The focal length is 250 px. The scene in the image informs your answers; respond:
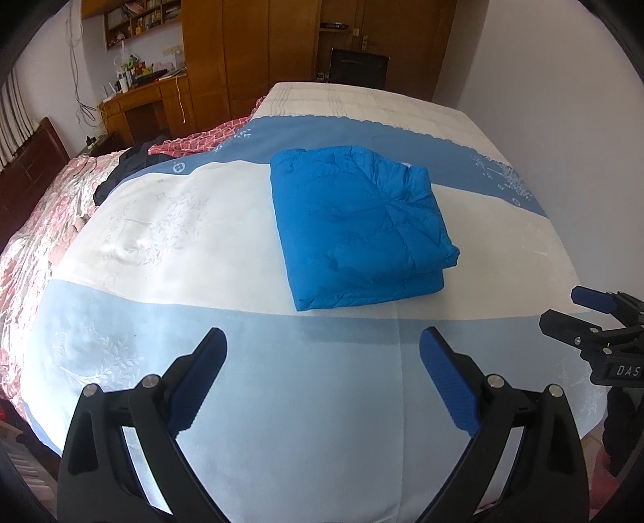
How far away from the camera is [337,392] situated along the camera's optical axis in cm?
25.7

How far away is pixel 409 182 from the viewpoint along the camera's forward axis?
332 millimetres

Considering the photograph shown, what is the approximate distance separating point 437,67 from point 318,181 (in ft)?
9.230

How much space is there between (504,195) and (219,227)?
72.0cm

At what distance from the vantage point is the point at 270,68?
1.465 metres

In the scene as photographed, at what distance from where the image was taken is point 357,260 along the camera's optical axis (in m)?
0.270

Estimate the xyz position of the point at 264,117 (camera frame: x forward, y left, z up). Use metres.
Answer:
(0.648, 0.180, 0.448)

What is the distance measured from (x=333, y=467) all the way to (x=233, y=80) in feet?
7.480

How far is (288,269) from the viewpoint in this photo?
0.967 feet

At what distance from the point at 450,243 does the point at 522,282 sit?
0.855 feet

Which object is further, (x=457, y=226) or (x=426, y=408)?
(x=457, y=226)

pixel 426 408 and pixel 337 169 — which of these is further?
pixel 337 169

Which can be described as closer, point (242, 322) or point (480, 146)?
point (242, 322)

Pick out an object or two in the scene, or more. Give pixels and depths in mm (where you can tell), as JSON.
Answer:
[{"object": "white wall", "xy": [570, 120]}, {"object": "bed cover", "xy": [281, 401], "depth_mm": 245}, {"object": "wooden desk", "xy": [141, 101], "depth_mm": 1400}, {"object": "pink floral quilt", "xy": [43, 224]}, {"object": "bright blue quilted jacket", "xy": [357, 229], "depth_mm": 290}]

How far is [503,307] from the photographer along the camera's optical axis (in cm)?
33.4

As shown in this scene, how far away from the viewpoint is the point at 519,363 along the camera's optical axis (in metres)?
0.275

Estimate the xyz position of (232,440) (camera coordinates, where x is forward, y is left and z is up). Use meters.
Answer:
(0.211, 0.102, -0.201)

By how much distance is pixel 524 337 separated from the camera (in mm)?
301
